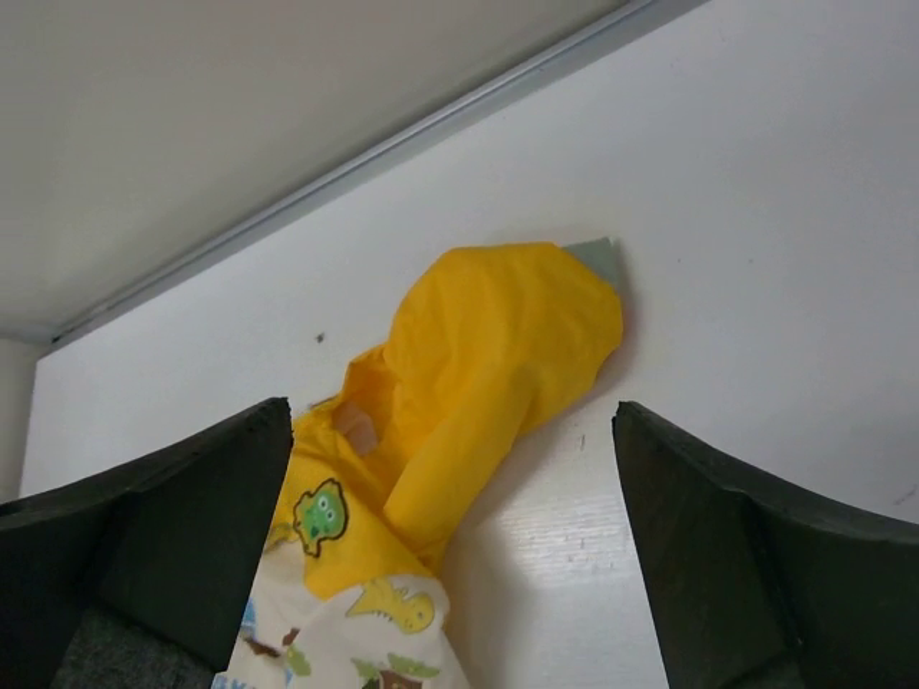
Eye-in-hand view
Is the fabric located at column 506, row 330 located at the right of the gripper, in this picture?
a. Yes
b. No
a.
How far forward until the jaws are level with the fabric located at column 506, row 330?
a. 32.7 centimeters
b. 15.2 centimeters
b.
